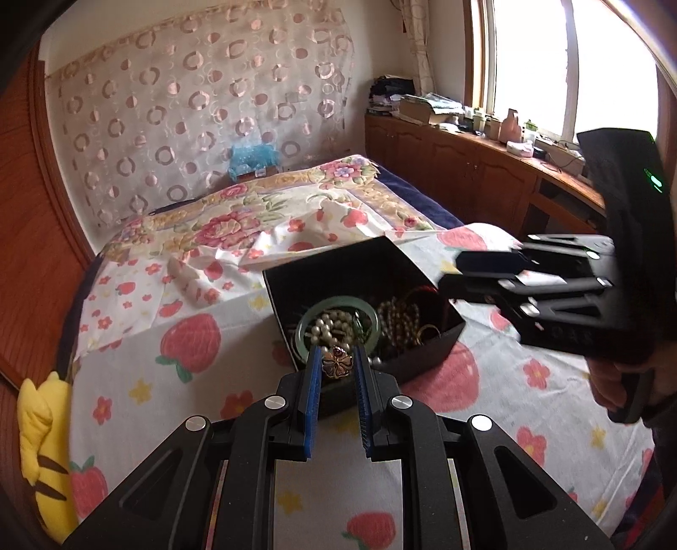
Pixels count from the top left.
Is it the surface at x=139, y=235 or the surface at x=353, y=208 that's closer to the camera?
the surface at x=353, y=208
What's the as-the-crow-flies distance from the surface at x=309, y=259 to the surface at x=139, y=235?
111 cm
Tell which is farther away: the surface at x=340, y=84 or the surface at x=309, y=259.
the surface at x=340, y=84
When you look at this photo, can you tell me which of the two, the surface at x=267, y=312 or the surface at x=364, y=191, is positioned farther away from the camera that took it?
the surface at x=364, y=191
Under 70 cm from the camera, the surface at x=207, y=103?
no
Determine the distance from the surface at x=267, y=312 to the surface at x=340, y=84.
206 cm
Kindly provide the distance between the surface at x=353, y=208 and the surface at x=207, y=103.
150 cm
